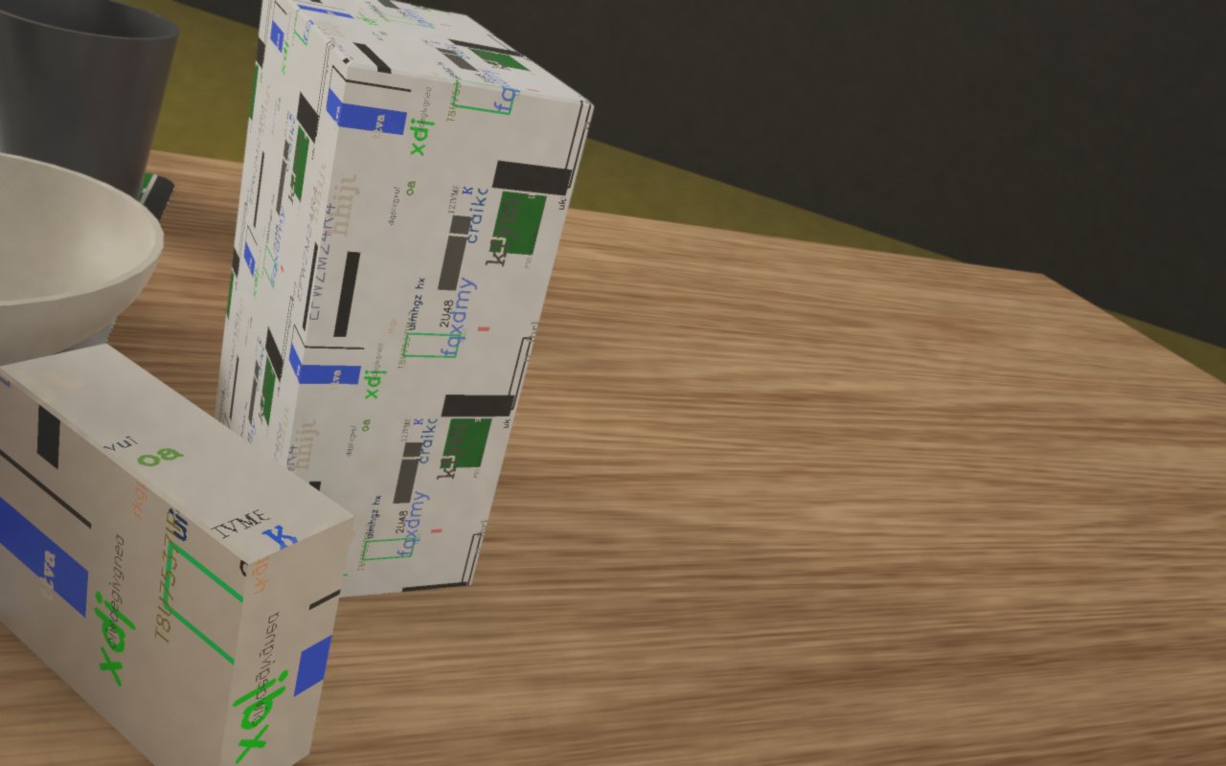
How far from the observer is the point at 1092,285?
341.2cm

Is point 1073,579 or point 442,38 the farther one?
point 1073,579

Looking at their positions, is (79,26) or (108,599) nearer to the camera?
(108,599)

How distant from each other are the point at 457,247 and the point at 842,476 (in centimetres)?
25.7

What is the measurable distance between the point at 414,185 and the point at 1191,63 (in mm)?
3471

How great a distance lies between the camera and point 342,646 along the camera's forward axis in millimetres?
295

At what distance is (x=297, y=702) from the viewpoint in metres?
0.24

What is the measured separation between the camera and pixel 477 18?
11.767 feet

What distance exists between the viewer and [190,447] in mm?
234

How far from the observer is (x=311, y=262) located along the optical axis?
26.1 centimetres

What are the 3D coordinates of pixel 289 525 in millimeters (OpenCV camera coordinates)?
(-67, 29, 219)

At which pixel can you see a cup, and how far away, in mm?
(83,85), 466 mm

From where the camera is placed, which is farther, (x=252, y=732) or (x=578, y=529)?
(x=578, y=529)

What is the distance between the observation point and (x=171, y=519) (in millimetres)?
217

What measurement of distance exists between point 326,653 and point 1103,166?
11.481 feet

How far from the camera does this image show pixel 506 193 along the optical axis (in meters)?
0.27

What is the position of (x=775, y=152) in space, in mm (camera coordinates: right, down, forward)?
(539, -765, 3505)

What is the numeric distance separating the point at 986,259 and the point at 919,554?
128.52 inches
